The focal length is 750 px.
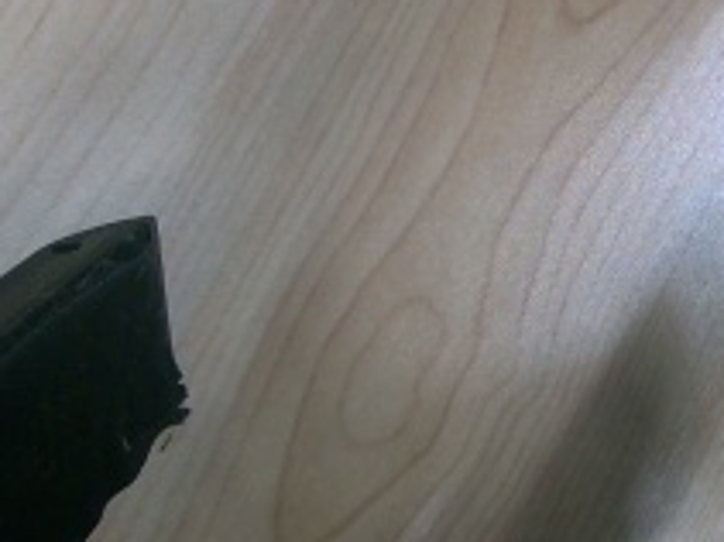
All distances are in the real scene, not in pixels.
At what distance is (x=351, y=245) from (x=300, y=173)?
0.048 feet

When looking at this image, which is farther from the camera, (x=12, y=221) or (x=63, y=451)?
(x=12, y=221)

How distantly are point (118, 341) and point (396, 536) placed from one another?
0.057 metres

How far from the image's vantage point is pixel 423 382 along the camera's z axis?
119mm

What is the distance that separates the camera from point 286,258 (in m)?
0.122

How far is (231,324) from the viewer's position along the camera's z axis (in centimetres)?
12.1

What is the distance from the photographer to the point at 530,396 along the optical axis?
0.386 feet

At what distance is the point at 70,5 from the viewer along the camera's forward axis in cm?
12.7

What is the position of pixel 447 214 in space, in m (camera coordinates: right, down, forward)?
(0.014, -0.009, 0.121)

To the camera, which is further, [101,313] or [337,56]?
[337,56]

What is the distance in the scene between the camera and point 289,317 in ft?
0.397

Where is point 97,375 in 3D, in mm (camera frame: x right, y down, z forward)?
(-26, 10, 79)

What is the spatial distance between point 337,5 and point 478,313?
5.7 centimetres

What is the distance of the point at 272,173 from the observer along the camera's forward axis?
123mm

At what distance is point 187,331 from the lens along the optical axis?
122 mm

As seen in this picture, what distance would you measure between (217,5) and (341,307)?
0.180 feet

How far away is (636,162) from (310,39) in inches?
2.30

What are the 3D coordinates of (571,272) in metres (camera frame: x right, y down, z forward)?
(0.034, 0.000, 0.119)

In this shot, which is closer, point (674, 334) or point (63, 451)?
point (63, 451)

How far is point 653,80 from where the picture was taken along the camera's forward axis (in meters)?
0.121
